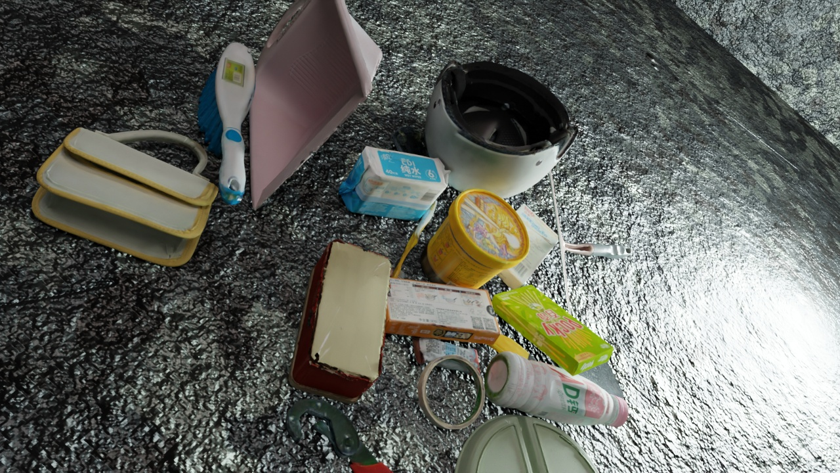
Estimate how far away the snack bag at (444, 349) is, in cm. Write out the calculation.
Opposite edges: (413, 349), (479, 360)
True span ~ 8.3 cm
Apparent span = sqrt((479 - 413)**2 + (360 - 349)**2) = 67 px
Focal length ~ 600 px
Distance from the camera = focal length * true span / apparent span = 600 * 8.3 / 67 = 74.3 cm
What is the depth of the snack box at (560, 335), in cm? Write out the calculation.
Opposite edges: (502, 292), (598, 365)
True span ~ 16.6 cm
Apparent span = sqrt((598 - 502)**2 + (365 - 292)**2) = 121 px
Distance from the camera = focal length * true span / apparent span = 600 * 16.6 / 121 = 82.3 cm
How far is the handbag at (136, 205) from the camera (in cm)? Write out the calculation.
Opposite edges: (38, 169), (204, 228)
True span ~ 19.5 cm
Apparent span = sqrt((204 - 38)**2 + (228 - 169)**2) = 176 px
Distance from the camera = focal length * true span / apparent span = 600 * 19.5 / 176 = 66.5 cm
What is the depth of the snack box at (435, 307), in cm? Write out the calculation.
Opposite edges: (386, 305), (496, 317)
True span ~ 14.1 cm
Apparent span = sqrt((496 - 386)**2 + (317 - 305)**2) = 111 px
Distance from the camera = focal length * true span / apparent span = 600 * 14.1 / 111 = 76.2 cm
